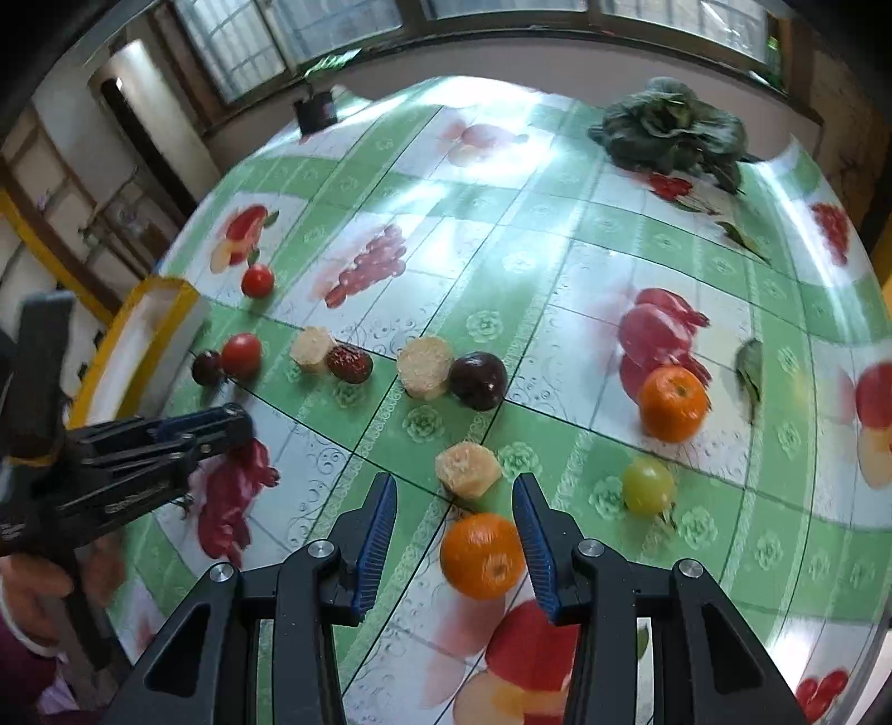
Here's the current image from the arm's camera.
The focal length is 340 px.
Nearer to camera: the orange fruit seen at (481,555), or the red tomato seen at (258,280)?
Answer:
Weighing the orange fruit seen at (481,555) against the red tomato seen at (258,280) for camera distance, the nearer is the orange fruit.
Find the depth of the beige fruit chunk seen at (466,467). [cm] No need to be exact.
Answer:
Along the camera's viewing axis, the beige fruit chunk seen at (466,467) is 15cm out.
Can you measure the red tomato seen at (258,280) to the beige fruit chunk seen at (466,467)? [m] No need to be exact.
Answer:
The Euclidean distance from the red tomato seen at (258,280) to the beige fruit chunk seen at (466,467) measures 0.24m.
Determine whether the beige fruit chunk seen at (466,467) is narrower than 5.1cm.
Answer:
Yes.
